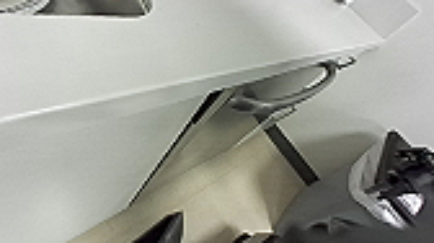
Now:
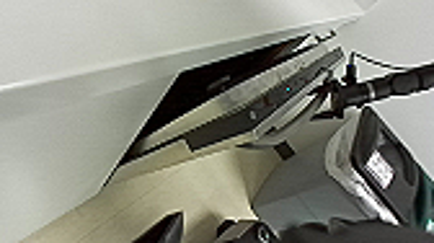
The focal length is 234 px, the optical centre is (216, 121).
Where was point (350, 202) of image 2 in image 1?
[377, 228]
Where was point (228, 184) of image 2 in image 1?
[249, 207]
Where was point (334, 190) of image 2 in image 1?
[359, 214]
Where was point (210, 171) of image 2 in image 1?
[231, 193]
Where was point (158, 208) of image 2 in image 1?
hidden
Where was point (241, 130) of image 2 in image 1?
moved
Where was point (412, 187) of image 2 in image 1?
out of view
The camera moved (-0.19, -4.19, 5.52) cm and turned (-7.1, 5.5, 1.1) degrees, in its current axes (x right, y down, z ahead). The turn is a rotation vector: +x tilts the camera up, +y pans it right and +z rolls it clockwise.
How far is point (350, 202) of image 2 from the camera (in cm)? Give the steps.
Same point in image 1: (377, 228)
Lens distortion: small
Corrected for the turn = (377, 228) rotated by (7.1, -5.5, -1.1) degrees = (341, 187)
Disparity in y = 187 − 202 = -15 px
Pixels from centre = 187 − 121 = 66 px
Depth = (focal length × move down − pixels from centre × move ahead) / disparity = (234 × (-4.19) − 66 × 5.52) / (-15) = (-980.46 − 364.32) / (-15) = -1344.78 / (-15) = 89.7 cm
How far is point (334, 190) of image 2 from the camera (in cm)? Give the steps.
Same point in image 1: (359, 214)
Lens distortion: small
Corrected for the turn = (359, 214) rotated by (7.1, -5.5, -1.1) degrees = (326, 176)
Disparity in y = 176 − 190 = -14 px
Pixels from centre = 176 − 121 = 55 px
Depth = (focal length × move down − pixels from centre × move ahead) / disparity = (234 × (-4.19) − 55 × 5.52) / (-14) = (-980.46 − 303.6) / (-14) = -1284.06 / (-14) = 91.7 cm
